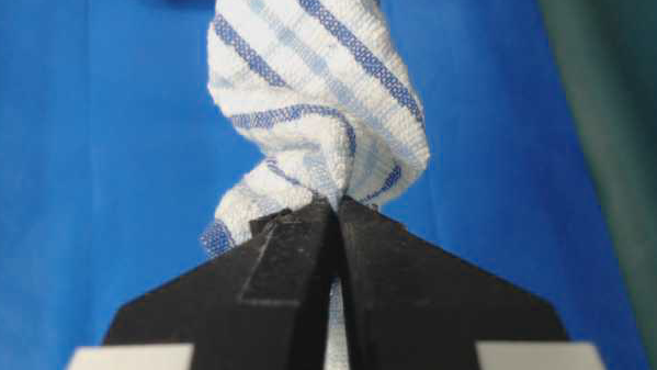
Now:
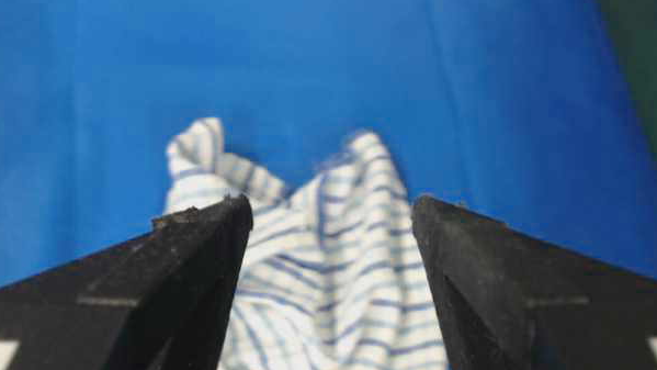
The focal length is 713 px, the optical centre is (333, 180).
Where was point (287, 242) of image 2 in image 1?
hidden
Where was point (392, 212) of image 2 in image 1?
hidden
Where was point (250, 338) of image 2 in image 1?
hidden
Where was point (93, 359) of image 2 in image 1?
on the gripper
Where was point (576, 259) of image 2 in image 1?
on the gripper
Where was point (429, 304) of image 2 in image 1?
hidden
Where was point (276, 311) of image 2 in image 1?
hidden
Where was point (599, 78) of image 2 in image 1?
[524, 103]
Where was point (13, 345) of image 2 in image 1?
on the gripper
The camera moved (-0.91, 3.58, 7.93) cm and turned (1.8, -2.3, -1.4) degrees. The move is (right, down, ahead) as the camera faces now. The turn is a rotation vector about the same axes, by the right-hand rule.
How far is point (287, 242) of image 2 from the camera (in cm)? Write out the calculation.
Match in image 1: hidden, so can't triangulate
Depth ≈ 42.9 cm
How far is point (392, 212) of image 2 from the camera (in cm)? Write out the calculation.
Match in image 1: hidden, so can't triangulate
Depth ≈ 47.7 cm
